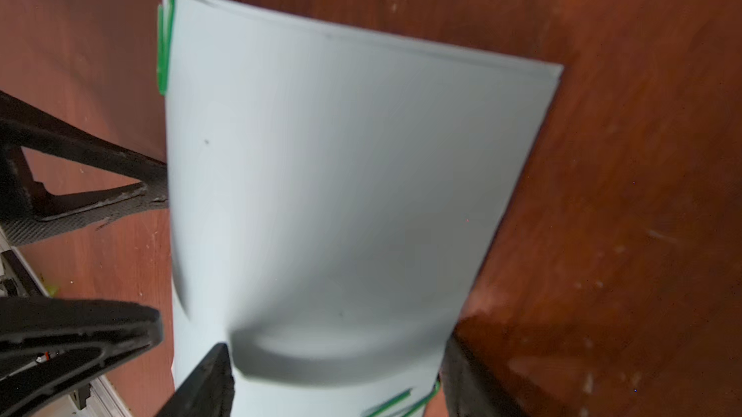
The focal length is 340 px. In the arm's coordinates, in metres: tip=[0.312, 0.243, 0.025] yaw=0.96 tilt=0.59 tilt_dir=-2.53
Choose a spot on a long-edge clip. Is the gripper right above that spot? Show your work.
Long-edge clip: at (396, 414)
Spot straight below the gripper: (354, 347)
Error right in the image ≈ 0.012 m
Error up in the image ≈ -0.024 m
Image right, in the arm's axes = (cos(yaw), sin(yaw)) = (cos(0.96), sin(0.96)) = (0.574, 0.819)
Image up, in the arm's axes = (-sin(yaw), cos(yaw)) = (-0.819, 0.574)
Move = error right × image right + error up × image up = 0.012 × (0.574, 0.819) + (-0.024) × (-0.819, 0.574) = (0.027, -0.004) m
New position = tip + move = (0.312, 0.243) + (0.027, -0.004) = (0.339, 0.239) m
Length of the move = √(0.027² + (-0.004)²) = 0.027 m
Lined up (within 0.02 m)? 0.027 ≥ 0.02, so no
